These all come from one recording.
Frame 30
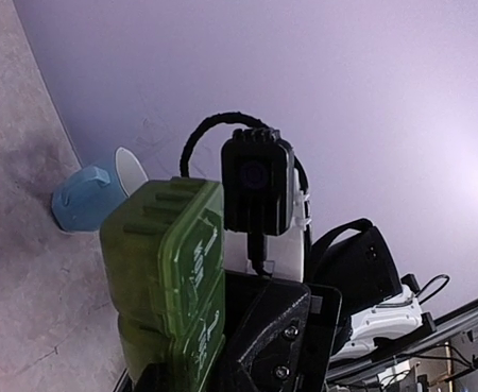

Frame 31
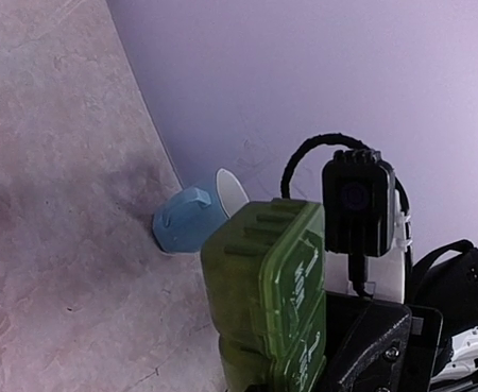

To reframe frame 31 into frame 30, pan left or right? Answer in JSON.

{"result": "right"}

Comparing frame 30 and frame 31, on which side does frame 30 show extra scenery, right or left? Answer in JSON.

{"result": "right"}

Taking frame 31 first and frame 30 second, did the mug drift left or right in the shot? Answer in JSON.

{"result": "left"}

